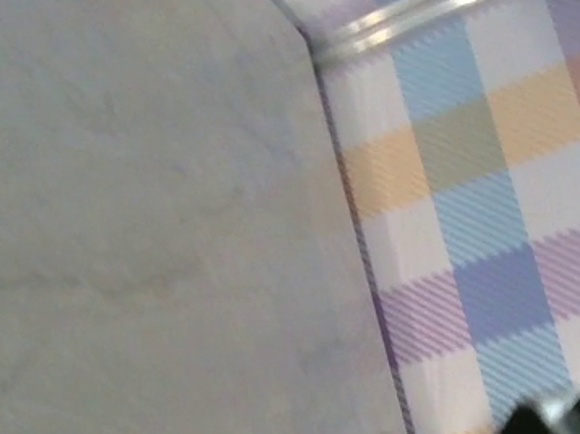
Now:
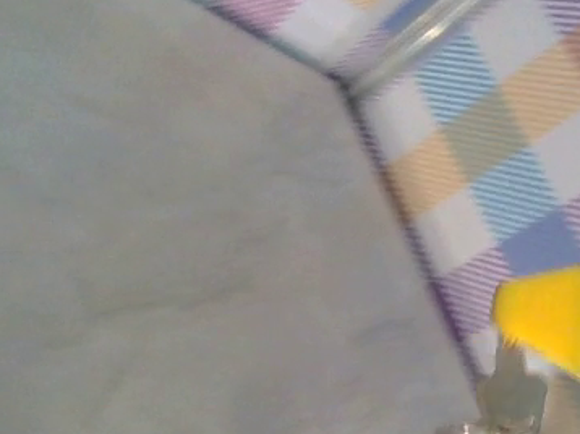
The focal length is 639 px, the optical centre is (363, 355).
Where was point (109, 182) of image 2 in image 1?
[20, 77]
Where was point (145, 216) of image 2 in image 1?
[67, 143]
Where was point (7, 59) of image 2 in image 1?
out of view
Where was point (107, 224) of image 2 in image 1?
[8, 141]
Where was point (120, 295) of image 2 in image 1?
[13, 259]
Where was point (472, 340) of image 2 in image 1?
[403, 371]
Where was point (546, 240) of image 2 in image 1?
[506, 276]
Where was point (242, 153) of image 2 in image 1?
[201, 90]
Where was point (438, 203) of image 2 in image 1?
[392, 207]
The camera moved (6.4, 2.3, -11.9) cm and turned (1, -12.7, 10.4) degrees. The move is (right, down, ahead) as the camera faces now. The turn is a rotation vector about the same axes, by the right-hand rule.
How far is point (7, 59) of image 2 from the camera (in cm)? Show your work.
Match in image 1: out of view, so can't triangulate
Depth by eye: about 38.6 cm
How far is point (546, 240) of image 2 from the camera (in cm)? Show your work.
Match in image 1: (506, 276)
Lens distortion: small
Without the rotation = (506, 276) rotated by (-1, 12.7, -10.4) degrees = (646, 242)
Parallax in x = 646 - 546 = 100 px
Pixels from centre = 646 - 363 = 283 px
Depth = (focal length * move right - pixels from centre * move ahead) / parallax = (639 * 6.4 - 283 * (-11.9)) / 100 = (4089.6 - (-3367.7)) / 100 = 7457.3 / 100 = 74.6 cm
